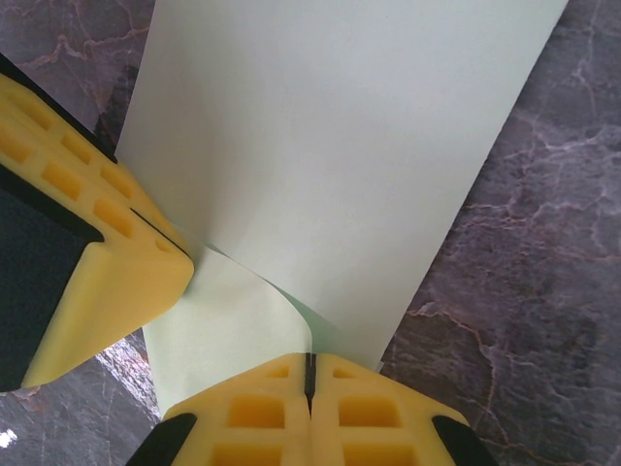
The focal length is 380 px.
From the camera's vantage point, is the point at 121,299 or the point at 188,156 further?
the point at 188,156

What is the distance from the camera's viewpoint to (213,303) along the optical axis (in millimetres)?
103

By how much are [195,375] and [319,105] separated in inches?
3.16

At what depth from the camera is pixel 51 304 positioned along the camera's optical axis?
0.068 metres

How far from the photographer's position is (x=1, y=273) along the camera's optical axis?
0.202 feet

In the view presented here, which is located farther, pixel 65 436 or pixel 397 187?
pixel 65 436

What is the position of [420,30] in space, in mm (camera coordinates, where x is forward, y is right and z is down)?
(82, 23, -43)

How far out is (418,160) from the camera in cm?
8.3

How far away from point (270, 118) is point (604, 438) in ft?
0.325

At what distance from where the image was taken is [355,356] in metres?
0.091

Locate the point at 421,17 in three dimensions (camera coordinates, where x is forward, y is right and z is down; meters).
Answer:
(0.081, 0.023, -0.046)

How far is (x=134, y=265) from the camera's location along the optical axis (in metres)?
0.076

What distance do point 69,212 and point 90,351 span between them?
0.109ft

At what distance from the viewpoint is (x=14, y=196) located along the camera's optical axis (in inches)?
2.26

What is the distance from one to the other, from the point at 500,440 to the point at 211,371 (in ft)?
0.238

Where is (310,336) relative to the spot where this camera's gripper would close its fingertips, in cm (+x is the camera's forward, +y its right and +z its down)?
(0.1, -0.1, -0.9)

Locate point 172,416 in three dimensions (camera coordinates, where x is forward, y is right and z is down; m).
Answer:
(0.062, -0.023, 0.031)

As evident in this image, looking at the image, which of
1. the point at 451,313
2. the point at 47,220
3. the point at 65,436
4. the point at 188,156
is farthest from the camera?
the point at 65,436

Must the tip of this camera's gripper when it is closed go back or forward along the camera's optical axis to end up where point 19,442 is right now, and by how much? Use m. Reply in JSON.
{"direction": "forward", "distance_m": 0.046}

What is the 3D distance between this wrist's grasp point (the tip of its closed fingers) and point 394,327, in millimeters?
23

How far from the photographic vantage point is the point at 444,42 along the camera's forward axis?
80 mm

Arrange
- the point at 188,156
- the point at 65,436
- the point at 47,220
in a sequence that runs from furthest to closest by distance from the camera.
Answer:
1. the point at 65,436
2. the point at 188,156
3. the point at 47,220

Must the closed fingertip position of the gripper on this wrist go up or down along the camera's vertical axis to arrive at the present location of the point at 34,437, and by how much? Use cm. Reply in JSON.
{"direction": "down", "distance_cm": 4.0}

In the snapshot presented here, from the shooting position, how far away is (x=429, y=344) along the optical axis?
0.085 m

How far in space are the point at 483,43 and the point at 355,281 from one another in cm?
5.8

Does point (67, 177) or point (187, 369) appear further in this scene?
point (187, 369)

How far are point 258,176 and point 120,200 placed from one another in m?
0.033
